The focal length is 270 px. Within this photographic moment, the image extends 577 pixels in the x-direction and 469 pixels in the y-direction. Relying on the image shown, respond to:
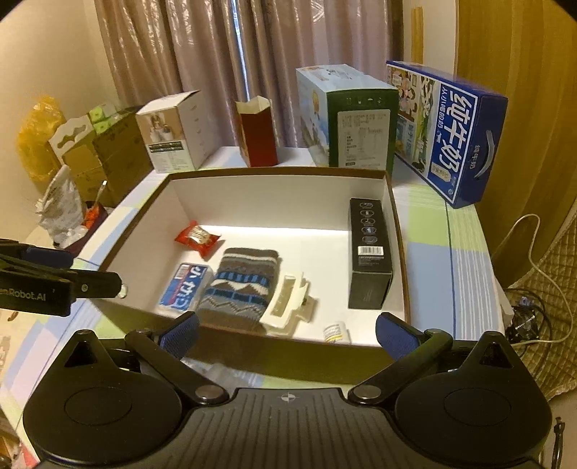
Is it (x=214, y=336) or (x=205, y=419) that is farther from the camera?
(x=214, y=336)

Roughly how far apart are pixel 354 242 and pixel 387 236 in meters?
0.041

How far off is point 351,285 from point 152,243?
291 mm

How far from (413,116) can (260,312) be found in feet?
1.560

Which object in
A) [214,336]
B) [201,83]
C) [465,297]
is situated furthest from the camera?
[201,83]

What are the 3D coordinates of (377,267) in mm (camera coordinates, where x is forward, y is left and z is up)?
(277, -95, -19)

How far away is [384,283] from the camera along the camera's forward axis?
0.283 meters

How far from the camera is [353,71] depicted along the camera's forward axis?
0.463 metres

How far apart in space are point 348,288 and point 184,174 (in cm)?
30.4

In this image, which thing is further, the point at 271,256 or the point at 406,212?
the point at 406,212

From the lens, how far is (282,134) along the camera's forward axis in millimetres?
1465

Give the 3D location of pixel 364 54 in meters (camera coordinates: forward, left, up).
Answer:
(1.033, -0.375, 0.964)

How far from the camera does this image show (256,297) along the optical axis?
1.092 ft

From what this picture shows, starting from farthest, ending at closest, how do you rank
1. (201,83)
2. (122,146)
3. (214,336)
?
(201,83) → (122,146) → (214,336)

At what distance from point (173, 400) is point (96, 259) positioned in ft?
1.793

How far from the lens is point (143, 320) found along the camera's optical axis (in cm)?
23.8

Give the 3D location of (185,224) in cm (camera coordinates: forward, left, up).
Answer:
(45.9, 18.5, 4.6)

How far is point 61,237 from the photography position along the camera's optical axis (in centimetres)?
88.4

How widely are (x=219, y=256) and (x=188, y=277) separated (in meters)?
0.075

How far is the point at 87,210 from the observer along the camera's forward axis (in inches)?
39.21

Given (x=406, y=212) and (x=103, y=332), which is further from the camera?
(x=406, y=212)

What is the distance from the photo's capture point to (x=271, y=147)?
56.1 cm

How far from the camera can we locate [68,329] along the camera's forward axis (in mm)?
341
